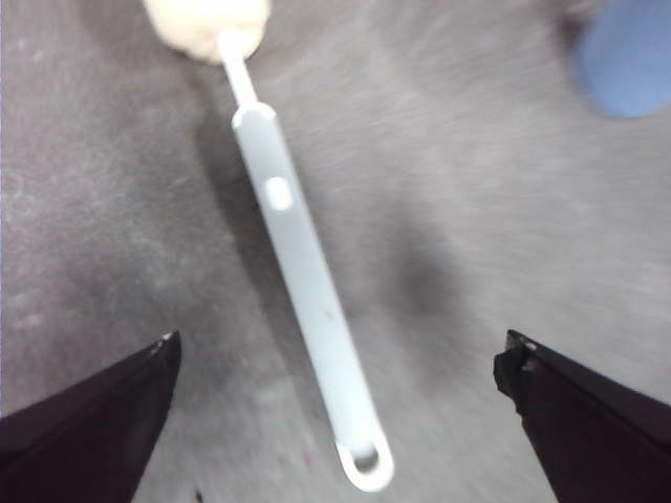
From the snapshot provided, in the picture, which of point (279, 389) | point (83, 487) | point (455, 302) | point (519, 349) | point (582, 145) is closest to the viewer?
point (83, 487)

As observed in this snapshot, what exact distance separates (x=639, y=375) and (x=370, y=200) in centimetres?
14.8

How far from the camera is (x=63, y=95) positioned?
0.22 m

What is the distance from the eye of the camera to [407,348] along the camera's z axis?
21.0 centimetres

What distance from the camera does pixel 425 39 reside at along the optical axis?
260mm

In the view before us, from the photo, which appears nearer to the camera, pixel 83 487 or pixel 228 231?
pixel 83 487

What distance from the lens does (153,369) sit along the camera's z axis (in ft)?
0.37

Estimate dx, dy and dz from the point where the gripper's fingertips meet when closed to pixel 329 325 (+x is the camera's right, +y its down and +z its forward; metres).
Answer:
(-0.006, 0.004, 0.068)

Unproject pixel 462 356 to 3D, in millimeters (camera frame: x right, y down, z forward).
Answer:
(53, 47, 212)

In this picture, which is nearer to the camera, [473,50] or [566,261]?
[566,261]

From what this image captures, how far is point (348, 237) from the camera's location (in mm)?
221

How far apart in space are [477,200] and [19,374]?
0.694 feet

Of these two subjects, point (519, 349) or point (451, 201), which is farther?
point (451, 201)

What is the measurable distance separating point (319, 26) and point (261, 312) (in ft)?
0.51

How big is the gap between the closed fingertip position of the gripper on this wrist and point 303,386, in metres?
0.07

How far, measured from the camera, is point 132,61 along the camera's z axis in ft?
0.76

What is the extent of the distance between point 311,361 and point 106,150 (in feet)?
0.43

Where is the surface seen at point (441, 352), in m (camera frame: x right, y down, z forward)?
(0.044, 0.045, 0.211)

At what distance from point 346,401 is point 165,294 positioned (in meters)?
0.09

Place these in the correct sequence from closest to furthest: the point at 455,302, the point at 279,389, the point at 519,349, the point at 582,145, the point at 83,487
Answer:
the point at 83,487 → the point at 519,349 → the point at 279,389 → the point at 455,302 → the point at 582,145

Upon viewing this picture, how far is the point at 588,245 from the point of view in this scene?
237mm

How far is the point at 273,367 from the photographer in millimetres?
200

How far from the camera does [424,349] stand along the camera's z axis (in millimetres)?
211

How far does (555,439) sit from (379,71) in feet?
0.65

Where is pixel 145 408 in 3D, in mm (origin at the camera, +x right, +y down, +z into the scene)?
(-45, 36, 110)

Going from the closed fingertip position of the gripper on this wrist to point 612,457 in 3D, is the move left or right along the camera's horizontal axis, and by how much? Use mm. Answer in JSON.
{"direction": "right", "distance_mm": 50}

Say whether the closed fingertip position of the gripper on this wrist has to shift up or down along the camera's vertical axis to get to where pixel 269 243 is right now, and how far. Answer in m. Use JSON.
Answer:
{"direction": "up", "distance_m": 0.031}
